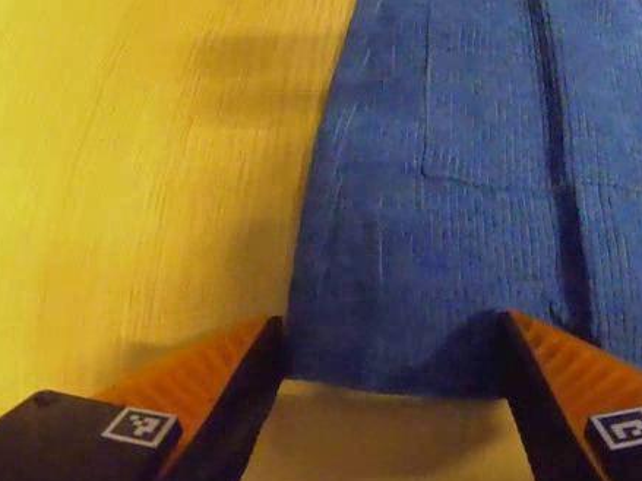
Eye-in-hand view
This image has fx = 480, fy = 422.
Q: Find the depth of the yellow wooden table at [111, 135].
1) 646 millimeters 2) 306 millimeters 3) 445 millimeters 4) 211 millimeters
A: 4)
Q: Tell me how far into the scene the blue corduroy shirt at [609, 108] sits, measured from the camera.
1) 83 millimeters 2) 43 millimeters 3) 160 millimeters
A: 3)
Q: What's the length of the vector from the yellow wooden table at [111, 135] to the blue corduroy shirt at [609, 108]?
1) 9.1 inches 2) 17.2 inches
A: 1)
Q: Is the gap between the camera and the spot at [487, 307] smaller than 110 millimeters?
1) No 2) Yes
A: 1)
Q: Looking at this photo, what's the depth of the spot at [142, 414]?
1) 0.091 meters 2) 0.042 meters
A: 1)
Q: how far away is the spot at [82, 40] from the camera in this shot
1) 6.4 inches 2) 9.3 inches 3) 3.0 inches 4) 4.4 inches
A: 2)
